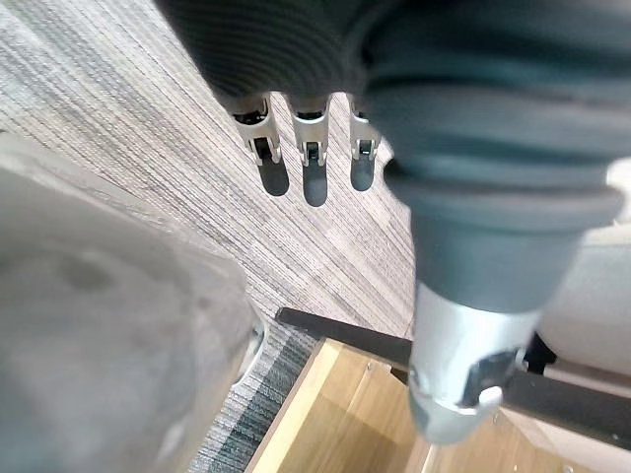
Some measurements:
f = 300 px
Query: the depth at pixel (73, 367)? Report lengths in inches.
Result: 6.1 inches
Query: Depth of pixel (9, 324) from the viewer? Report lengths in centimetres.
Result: 14.7 centimetres
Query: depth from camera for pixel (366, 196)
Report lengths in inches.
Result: 23.2 inches
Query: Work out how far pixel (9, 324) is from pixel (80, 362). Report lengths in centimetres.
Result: 3.7 centimetres
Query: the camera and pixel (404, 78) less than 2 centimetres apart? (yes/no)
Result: No
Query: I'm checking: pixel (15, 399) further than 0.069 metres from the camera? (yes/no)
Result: Yes
